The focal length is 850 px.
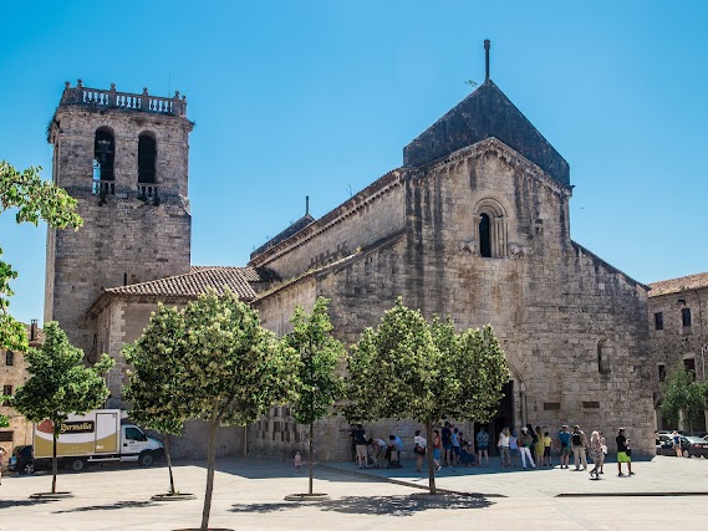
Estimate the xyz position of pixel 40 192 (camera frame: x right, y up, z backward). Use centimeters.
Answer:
(-404, 95, -1095)

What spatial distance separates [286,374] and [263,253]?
32336 millimetres

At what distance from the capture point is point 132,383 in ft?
57.1

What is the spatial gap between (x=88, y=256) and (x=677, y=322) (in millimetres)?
36050

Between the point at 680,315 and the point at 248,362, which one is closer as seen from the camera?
the point at 248,362

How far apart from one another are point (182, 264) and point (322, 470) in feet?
61.5

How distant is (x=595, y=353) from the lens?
32818mm

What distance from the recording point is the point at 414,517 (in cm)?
1682

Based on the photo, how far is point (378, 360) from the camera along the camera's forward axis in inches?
821

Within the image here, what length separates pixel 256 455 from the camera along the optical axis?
116 ft

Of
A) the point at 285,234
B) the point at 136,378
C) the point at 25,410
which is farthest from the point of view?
the point at 285,234

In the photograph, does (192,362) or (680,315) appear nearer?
(192,362)

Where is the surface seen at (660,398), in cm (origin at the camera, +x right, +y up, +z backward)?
(1992, -866, -5484)

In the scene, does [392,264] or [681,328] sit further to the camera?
[681,328]

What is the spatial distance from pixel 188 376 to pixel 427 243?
17.8 metres

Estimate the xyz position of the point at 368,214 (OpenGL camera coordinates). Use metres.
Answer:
(0.61, 2.07, -34.37)

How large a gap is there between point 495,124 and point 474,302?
757cm

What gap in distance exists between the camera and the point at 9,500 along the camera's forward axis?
22.5 m

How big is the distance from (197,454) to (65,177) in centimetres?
1549

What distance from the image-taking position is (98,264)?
137 feet

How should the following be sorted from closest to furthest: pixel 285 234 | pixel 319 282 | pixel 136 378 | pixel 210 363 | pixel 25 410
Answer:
pixel 210 363 < pixel 136 378 < pixel 25 410 < pixel 319 282 < pixel 285 234

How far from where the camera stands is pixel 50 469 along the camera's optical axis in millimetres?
32739

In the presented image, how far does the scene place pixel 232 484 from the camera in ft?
81.6
